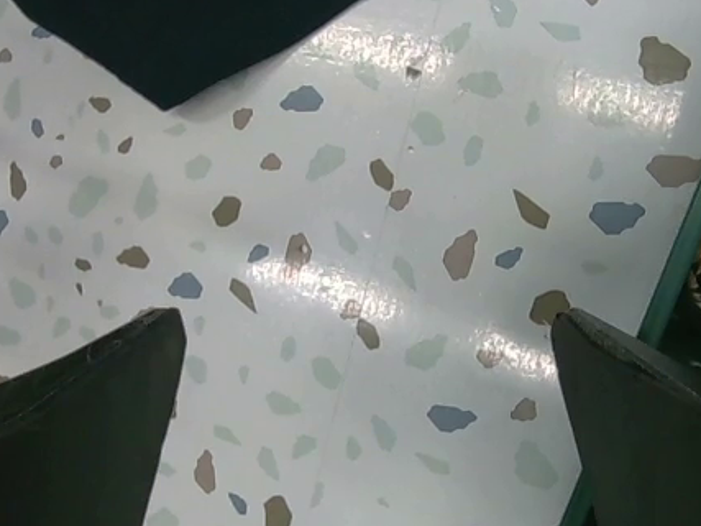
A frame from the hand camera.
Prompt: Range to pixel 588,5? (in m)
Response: about 0.231 meters

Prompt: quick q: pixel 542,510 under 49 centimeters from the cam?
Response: yes

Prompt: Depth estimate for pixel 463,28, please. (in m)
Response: about 0.249 meters

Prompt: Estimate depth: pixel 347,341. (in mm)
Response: about 279 millimeters

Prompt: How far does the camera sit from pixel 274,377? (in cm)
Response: about 29.4 centimeters

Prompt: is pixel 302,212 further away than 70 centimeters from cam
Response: no

